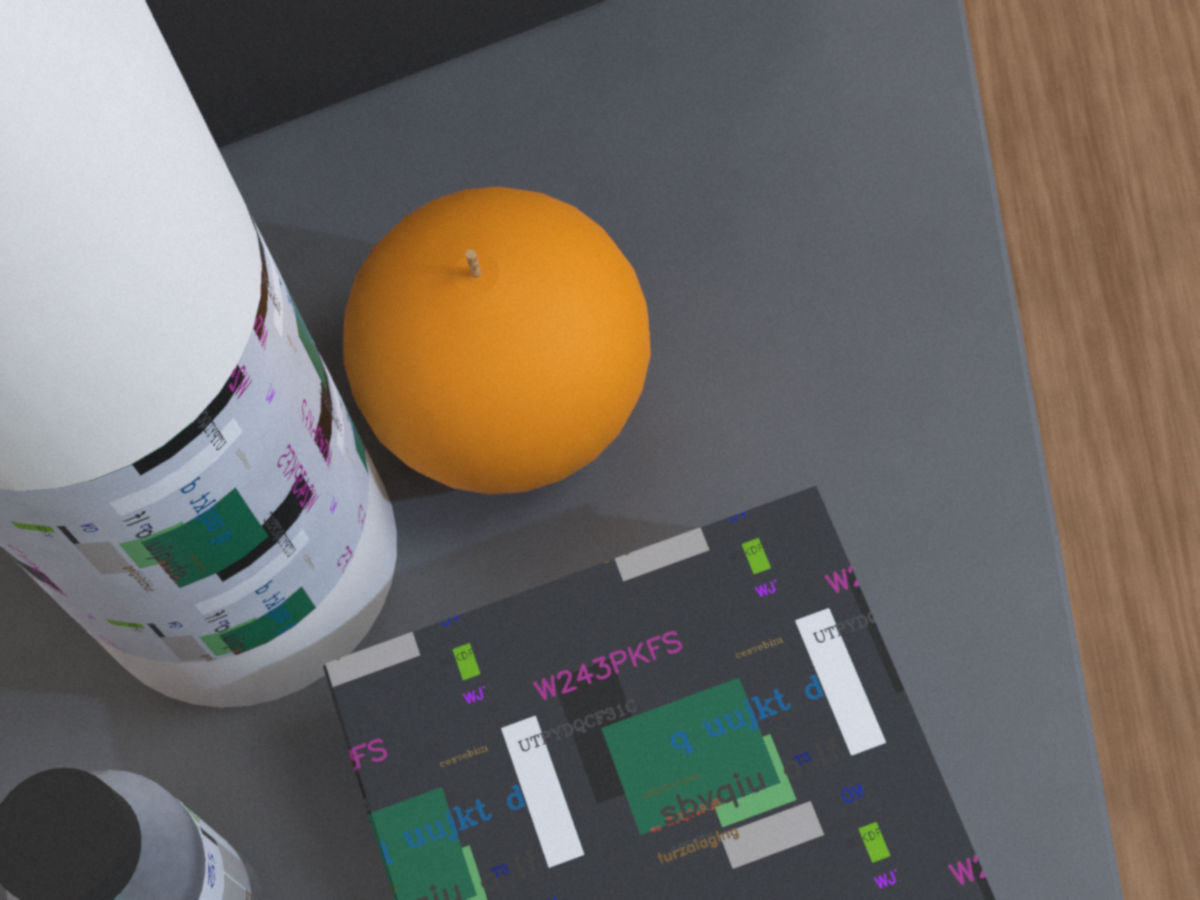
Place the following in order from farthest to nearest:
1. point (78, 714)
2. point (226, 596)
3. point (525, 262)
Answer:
point (78, 714)
point (525, 262)
point (226, 596)

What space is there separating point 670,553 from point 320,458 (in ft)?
0.314

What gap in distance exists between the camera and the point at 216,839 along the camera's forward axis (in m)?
0.495

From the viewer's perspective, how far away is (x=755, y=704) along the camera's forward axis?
49.9 centimetres

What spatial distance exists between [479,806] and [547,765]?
0.019m

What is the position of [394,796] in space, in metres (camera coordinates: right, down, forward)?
(-0.050, 0.085, 0.499)

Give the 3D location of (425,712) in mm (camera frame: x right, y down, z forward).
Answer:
(-43, 65, 506)

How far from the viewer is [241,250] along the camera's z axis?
1.336ft

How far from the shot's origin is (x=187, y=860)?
0.462 meters

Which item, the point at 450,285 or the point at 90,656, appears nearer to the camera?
the point at 450,285

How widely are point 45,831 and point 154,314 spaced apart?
0.130m

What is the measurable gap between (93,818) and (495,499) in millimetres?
164

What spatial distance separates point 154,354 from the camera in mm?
384

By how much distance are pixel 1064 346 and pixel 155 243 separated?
126.5cm

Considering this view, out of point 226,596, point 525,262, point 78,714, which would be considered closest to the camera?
point 226,596

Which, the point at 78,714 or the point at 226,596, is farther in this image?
the point at 78,714

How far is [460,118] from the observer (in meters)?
0.617

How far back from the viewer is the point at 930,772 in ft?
1.604

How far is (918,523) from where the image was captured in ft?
1.811

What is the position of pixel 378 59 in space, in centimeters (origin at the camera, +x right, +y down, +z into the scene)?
(-6.6, -11.7, 60.7)

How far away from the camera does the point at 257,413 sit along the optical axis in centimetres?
43.3

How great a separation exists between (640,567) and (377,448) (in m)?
0.099

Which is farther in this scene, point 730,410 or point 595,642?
point 730,410
